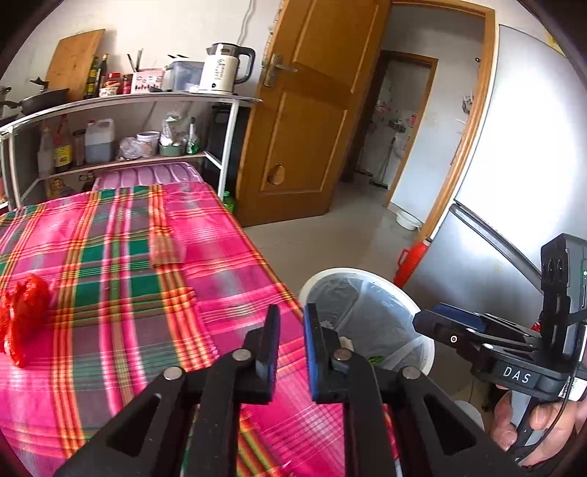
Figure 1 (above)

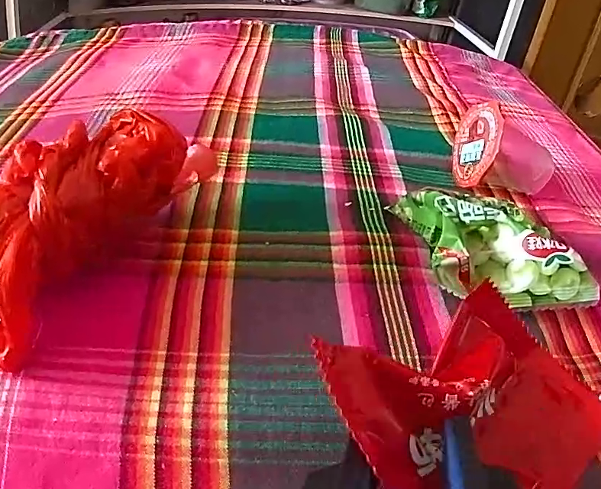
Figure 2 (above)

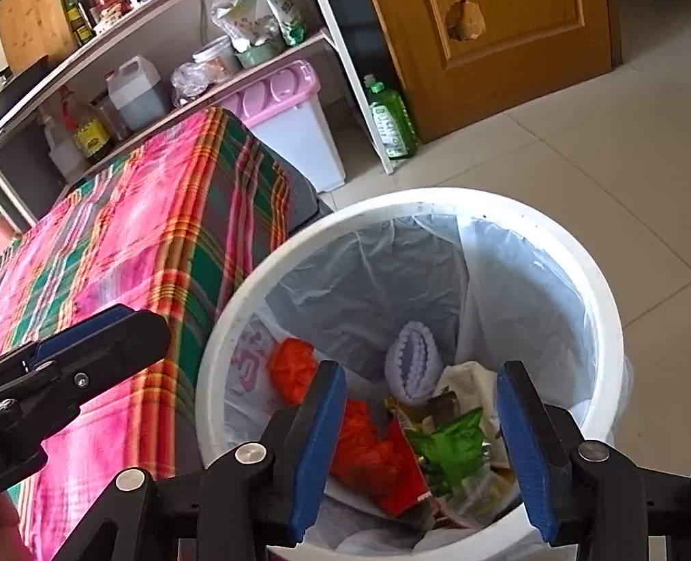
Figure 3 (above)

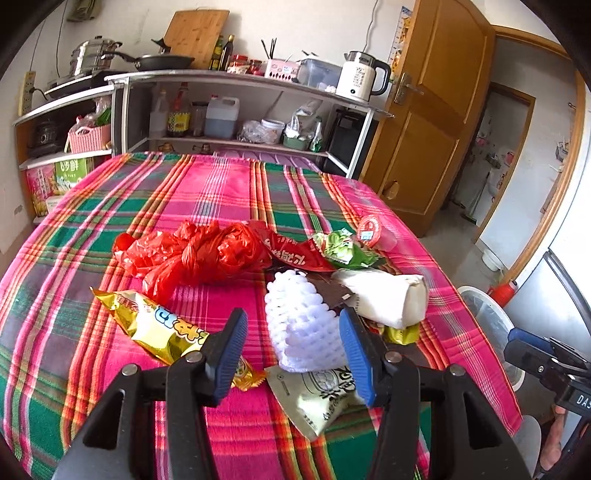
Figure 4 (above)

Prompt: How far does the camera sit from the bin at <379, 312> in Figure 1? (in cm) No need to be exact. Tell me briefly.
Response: That's 41 centimetres.

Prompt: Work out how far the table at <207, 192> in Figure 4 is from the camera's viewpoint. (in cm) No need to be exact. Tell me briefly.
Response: It's 30 centimetres away.

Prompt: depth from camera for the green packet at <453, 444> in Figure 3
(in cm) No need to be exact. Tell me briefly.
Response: Depth: 27 centimetres.

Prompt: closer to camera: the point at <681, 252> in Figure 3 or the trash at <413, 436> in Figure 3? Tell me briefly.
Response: The trash at <413, 436> in Figure 3 is closer to the camera.

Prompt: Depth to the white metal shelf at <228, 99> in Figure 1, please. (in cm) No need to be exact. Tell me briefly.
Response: The depth is 76 centimetres.

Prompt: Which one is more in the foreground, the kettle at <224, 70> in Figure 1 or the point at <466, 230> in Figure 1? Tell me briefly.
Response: The point at <466, 230> in Figure 1, by the look of it.

